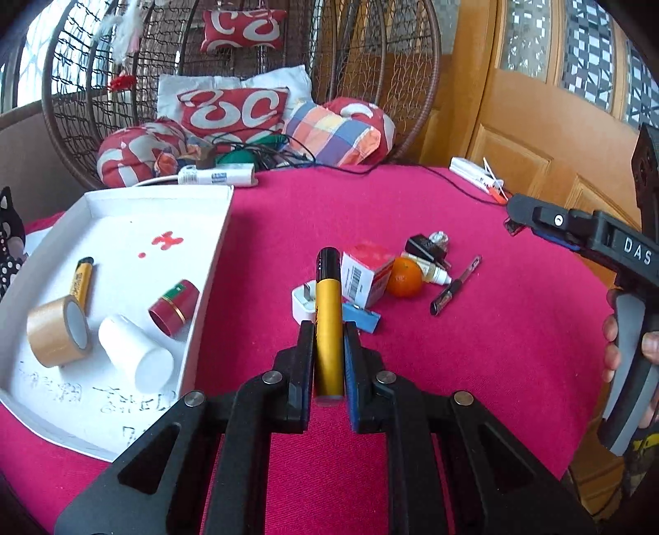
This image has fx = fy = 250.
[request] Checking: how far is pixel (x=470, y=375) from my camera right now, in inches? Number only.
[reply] 7.0
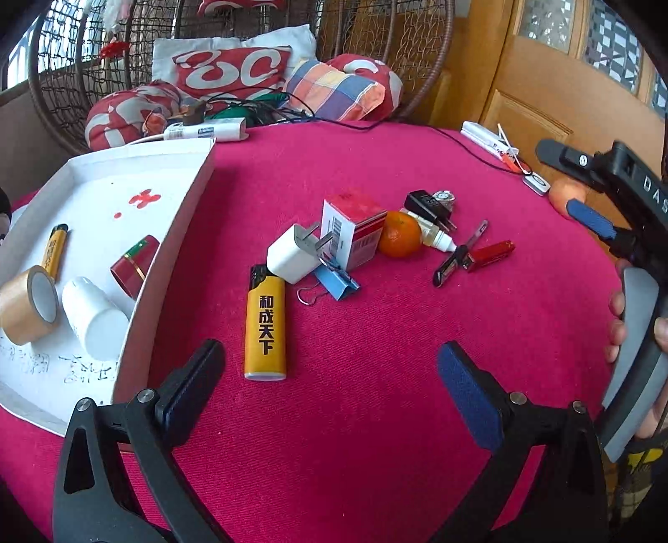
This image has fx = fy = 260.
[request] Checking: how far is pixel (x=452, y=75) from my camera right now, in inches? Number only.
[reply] 20.0
